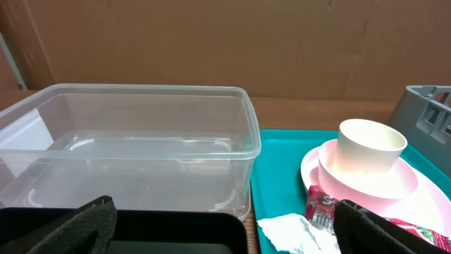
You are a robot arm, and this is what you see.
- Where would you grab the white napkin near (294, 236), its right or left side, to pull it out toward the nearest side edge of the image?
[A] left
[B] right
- B
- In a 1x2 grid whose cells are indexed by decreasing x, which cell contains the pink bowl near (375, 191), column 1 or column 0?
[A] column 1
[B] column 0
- B
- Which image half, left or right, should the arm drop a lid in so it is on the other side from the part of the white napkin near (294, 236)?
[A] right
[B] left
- B
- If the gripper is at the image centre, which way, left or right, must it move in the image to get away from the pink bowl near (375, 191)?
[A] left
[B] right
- A
